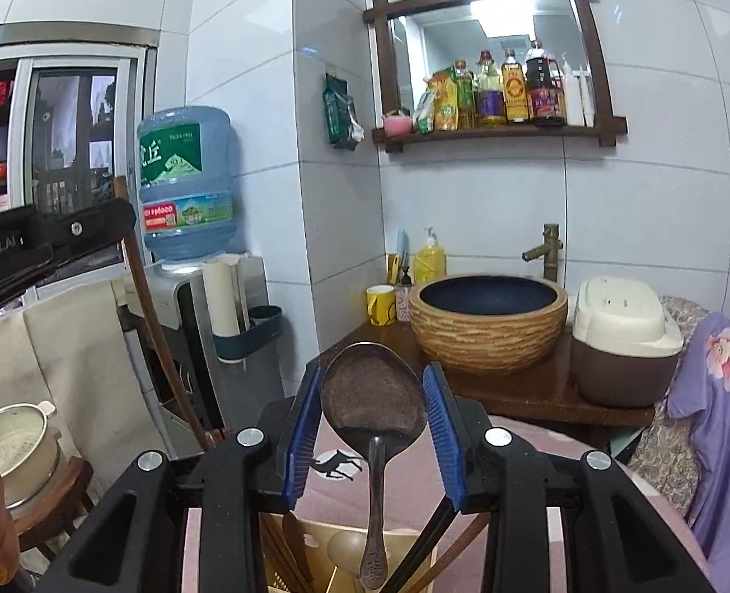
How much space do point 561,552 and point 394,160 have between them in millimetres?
1080

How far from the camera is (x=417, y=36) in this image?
870 millimetres

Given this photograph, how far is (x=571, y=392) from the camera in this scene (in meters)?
0.566

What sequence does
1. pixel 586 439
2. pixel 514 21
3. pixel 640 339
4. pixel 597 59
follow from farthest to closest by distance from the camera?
1. pixel 514 21
2. pixel 597 59
3. pixel 586 439
4. pixel 640 339

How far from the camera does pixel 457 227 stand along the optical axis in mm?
1010

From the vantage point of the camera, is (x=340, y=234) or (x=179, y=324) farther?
(x=340, y=234)

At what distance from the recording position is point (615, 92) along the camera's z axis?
0.642 metres

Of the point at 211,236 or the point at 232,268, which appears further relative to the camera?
the point at 211,236

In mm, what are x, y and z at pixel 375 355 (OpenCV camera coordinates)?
(3, 20, 114)

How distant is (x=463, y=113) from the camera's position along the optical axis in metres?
0.826

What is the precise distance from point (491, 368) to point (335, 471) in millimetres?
370

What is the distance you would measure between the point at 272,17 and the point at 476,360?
3.208 ft

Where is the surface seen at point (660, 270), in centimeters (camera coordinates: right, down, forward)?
(85.5, -6.7, 72.4)

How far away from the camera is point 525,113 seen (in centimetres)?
73.5

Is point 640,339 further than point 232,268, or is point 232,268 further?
point 232,268

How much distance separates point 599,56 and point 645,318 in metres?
0.746

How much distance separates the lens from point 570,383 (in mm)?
595

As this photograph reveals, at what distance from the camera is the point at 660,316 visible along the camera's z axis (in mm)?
416

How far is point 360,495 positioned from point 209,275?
517 mm

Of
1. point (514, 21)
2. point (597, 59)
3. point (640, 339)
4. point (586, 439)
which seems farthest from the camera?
point (514, 21)

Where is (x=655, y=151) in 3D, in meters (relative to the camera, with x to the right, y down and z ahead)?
(0.807, -0.396, 0.636)

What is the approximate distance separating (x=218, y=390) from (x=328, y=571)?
64.4 cm

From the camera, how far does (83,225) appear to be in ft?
0.337
